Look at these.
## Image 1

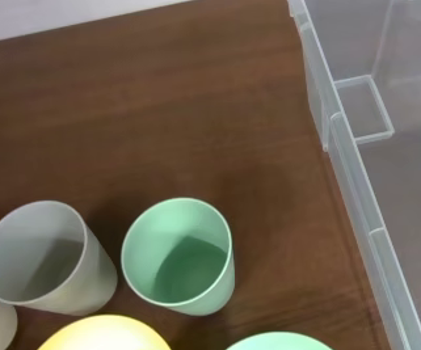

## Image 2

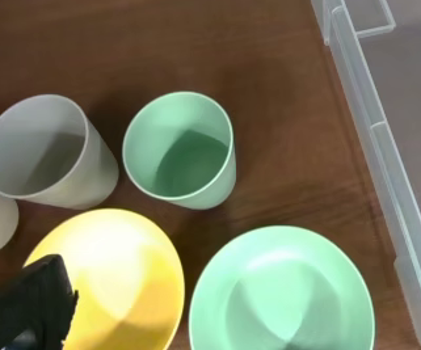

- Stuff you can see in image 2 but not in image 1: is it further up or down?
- down
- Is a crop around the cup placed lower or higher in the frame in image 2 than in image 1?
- higher
